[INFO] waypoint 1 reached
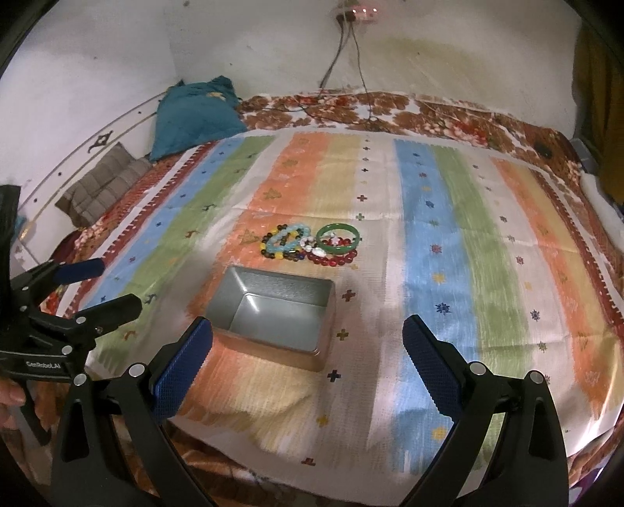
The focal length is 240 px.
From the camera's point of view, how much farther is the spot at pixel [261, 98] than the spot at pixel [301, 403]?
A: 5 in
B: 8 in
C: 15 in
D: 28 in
D
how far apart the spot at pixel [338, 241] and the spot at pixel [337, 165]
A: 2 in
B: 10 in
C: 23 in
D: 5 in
B
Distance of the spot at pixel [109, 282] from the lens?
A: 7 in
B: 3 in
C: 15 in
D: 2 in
C
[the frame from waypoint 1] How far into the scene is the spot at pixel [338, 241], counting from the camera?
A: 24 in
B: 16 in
B
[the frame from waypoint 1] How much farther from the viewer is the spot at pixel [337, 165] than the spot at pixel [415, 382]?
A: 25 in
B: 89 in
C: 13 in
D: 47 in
C
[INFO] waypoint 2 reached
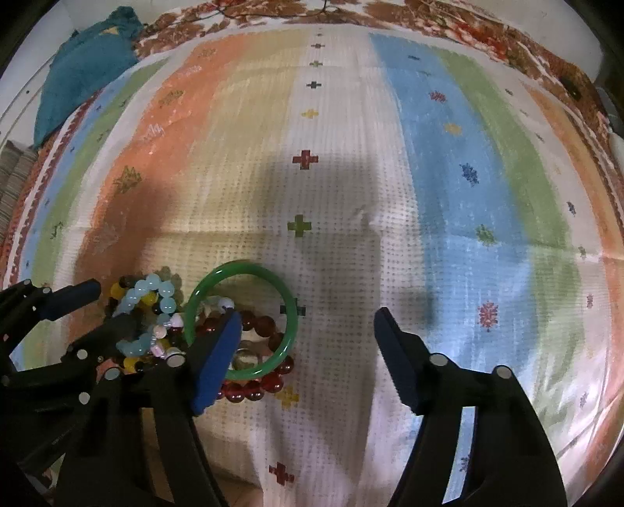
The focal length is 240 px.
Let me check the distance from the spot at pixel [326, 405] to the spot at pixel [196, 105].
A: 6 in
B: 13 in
B
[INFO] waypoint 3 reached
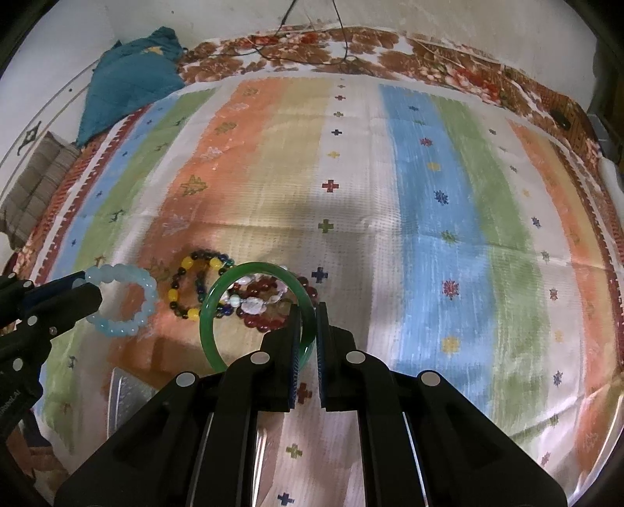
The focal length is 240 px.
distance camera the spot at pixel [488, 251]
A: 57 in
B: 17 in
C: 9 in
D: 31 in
C
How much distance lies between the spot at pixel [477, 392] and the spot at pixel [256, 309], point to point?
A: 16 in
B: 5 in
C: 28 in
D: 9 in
D
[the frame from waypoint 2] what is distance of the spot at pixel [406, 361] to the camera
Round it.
3 in
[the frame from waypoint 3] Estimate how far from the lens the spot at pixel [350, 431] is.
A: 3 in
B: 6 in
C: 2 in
B
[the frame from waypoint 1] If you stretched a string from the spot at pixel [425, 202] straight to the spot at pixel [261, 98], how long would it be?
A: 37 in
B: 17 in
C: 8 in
A
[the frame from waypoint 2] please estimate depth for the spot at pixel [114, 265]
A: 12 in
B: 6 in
B
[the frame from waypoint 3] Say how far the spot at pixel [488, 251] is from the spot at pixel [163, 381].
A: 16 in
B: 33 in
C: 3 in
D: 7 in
A
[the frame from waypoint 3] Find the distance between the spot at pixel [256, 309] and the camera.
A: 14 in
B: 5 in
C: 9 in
C
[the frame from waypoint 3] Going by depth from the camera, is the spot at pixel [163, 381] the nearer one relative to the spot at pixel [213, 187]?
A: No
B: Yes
B
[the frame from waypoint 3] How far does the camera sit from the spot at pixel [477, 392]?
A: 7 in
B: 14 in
A
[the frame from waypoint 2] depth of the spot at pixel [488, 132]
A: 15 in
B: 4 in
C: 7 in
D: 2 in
C
